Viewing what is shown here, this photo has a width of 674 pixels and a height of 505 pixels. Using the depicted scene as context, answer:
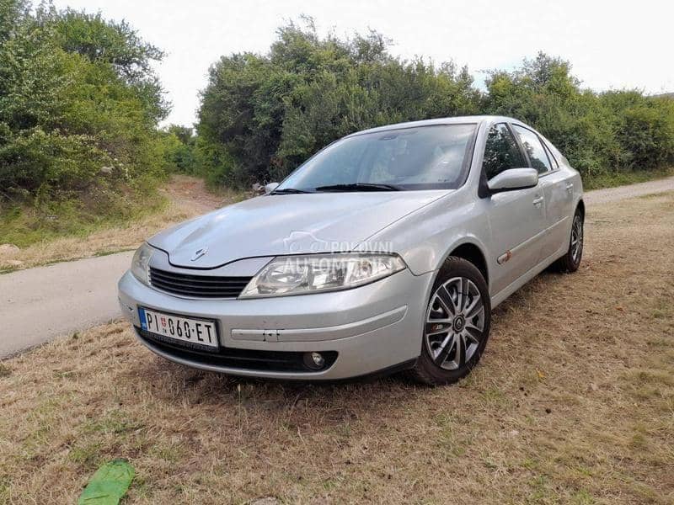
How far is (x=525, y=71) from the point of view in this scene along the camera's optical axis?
71.5ft

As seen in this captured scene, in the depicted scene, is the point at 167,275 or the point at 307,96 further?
the point at 307,96

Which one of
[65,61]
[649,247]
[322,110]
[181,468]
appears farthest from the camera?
[322,110]

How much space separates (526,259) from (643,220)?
5.59 meters

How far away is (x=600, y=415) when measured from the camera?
210cm

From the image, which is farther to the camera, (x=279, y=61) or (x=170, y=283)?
(x=279, y=61)

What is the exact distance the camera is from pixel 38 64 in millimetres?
9961

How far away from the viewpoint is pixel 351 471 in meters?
1.83

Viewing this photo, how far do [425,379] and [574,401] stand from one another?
0.70m

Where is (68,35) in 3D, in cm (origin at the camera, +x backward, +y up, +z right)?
(-2308, 1076, -1330)

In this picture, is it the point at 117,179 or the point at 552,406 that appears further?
the point at 117,179

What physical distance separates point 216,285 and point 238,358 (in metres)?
0.33

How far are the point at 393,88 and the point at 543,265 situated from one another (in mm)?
14680

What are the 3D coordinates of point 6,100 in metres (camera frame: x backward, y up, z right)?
(-9.40, 3.07, -6.68)

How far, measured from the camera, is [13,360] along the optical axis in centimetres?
313

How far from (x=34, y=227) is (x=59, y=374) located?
319 inches

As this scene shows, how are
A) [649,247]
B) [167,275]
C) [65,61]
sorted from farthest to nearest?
[65,61] > [649,247] > [167,275]

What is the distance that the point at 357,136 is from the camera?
353cm

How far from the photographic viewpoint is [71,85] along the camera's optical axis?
11.3m

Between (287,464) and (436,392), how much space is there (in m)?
0.85

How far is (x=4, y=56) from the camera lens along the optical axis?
31.4ft

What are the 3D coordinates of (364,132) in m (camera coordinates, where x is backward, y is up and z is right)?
(-3.58, 0.92, 0.21)

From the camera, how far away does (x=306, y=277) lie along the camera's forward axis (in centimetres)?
196
